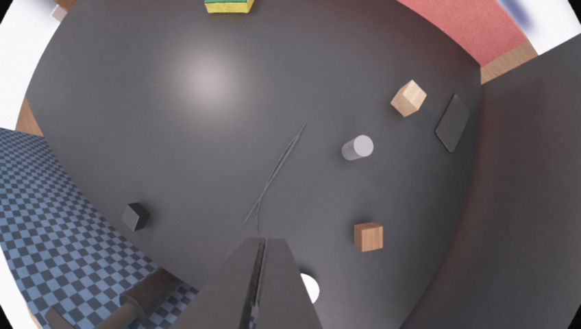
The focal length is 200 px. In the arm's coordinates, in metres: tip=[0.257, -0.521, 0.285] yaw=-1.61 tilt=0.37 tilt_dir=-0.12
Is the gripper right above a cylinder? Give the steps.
Cylinder: pixel (357, 148)
Spot straight below the gripper: (280, 193)
Gap right in the image ≈ 0.113 m
Gap up in the image ≈ 0.071 m
Image right, in the arm's axes = (cos(yaw), sin(yaw)) = (cos(-1.61), sin(-1.61)) = (-0.039, -0.999)
Image up, in the arm's axes = (-sin(yaw), cos(yaw)) = (0.999, -0.039)
Move = gap right · image right + gap up · image up = 0.113 · (-0.039, -0.999) + 0.071 · (0.999, -0.039) = (0.067, -0.116) m
Target = tip + move = (0.257, -0.521) + (0.067, -0.116) = (0.324, -0.637) m
Length of the move = √(0.067² + (-0.116)²) = 0.134 m
Lined up (within 0.02 m)? 0.134 ≥ 0.02, so no
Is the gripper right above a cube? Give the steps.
Cube: pixel (368, 236)
Spot straight below the gripper: (280, 193)
Gap right in the image ≈ 0.145 m
Gap up in the image ≈ -0.069 m
Image right, in the arm's axes = (cos(yaw), sin(yaw)) = (cos(-1.61), sin(-1.61)) = (-0.039, -0.999)
Image up, in the arm's axes = (-sin(yaw), cos(yaw)) = (0.999, -0.039)
Move = gap right · image right + gap up · image up = 0.145 · (-0.039, -0.999) + (-0.069) · (0.999, -0.039) = (-0.075, -0.142) m
Target = tip + move = (0.257, -0.521) + (-0.075, -0.142) = (0.182, -0.663) m
Length of the move = √((-0.075)² + (-0.142)²) = 0.161 m
Lined up (within 0.02 m)? 0.161 ≥ 0.02, so no
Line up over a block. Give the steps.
Block: pixel (408, 99)
Spot straight below the gripper: (280, 193)
Gap right in the image ≈ 0.228 m
Gap up in the image ≈ 0.170 m
Image right, in the arm's axes = (cos(yaw), sin(yaw)) = (cos(-1.61), sin(-1.61)) = (-0.039, -0.999)
Image up, in the arm's axes = (-sin(yaw), cos(yaw)) = (0.999, -0.039)
Move = gap right · image right + gap up · image up = 0.228 · (-0.039, -0.999) + 0.170 · (0.999, -0.039) = (0.161, -0.234) m
Target = tip + move = (0.257, -0.521) + (0.161, -0.234) = (0.418, -0.755) m
Length of the move = √(0.161² + (-0.234)²) = 0.284 m
Already lined up (within 0.02 m)? 0.284 ≥ 0.02, so no
